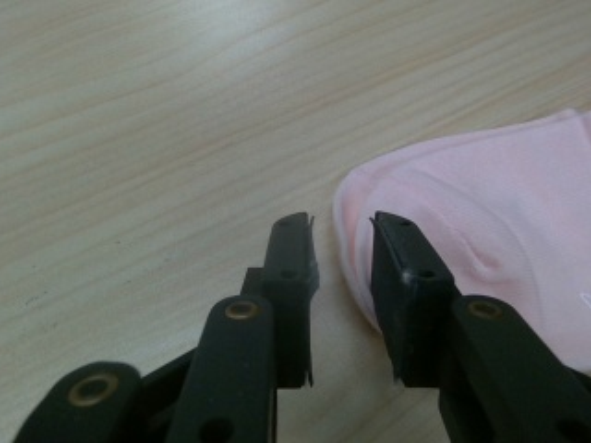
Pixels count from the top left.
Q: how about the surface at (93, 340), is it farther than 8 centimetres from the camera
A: Yes
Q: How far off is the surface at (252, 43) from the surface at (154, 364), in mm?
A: Around 128 millimetres
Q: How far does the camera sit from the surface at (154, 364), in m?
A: Around 0.115 metres
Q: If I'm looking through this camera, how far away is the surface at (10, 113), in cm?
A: Around 15.0 centimetres
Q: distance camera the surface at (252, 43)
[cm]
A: Around 16.7 centimetres
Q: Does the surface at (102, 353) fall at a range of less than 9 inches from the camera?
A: Yes
